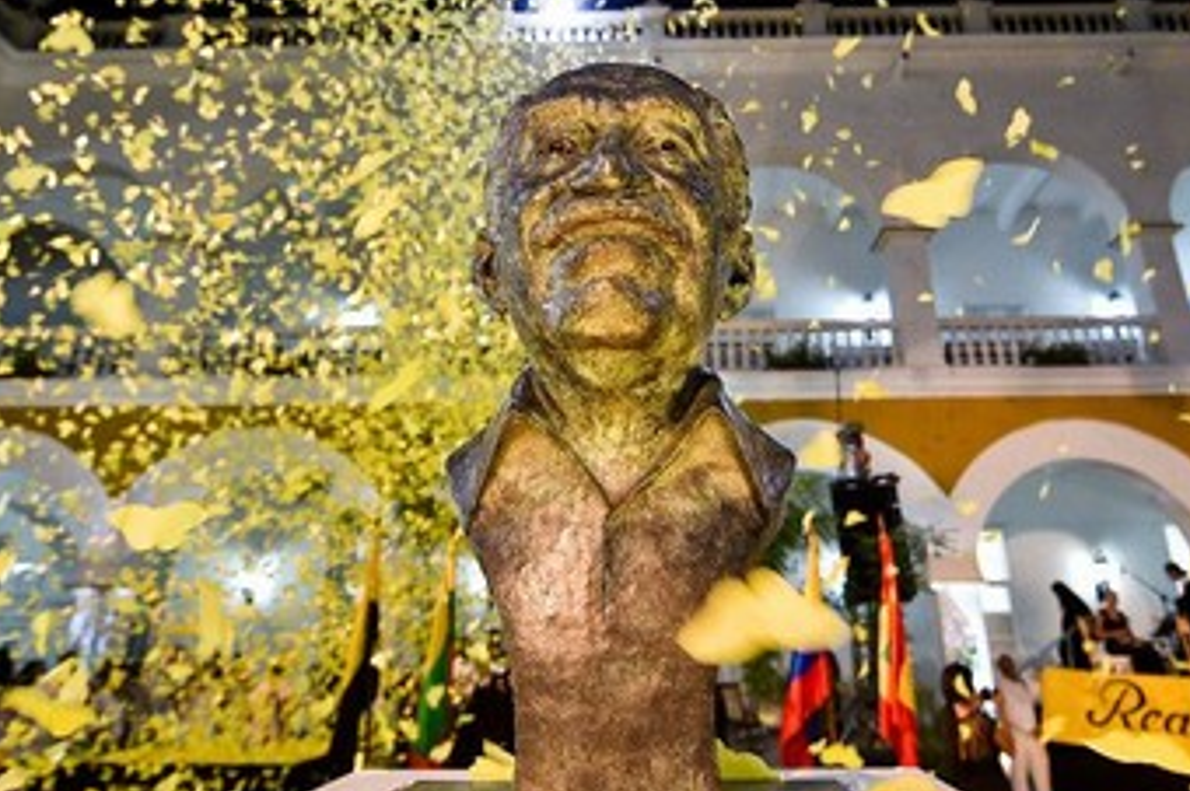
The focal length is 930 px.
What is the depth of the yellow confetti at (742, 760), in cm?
268.6
